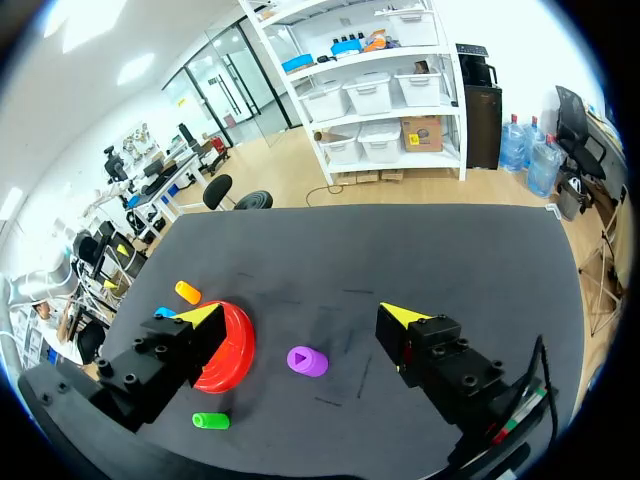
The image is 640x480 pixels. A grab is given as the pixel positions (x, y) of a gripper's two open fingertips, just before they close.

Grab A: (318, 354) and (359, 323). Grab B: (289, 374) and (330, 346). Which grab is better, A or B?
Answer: B

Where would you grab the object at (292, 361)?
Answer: [[301, 381], [318, 344]]

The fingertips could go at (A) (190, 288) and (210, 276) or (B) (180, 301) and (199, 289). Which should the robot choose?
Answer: B

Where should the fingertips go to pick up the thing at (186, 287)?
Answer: [[184, 303], [196, 284]]

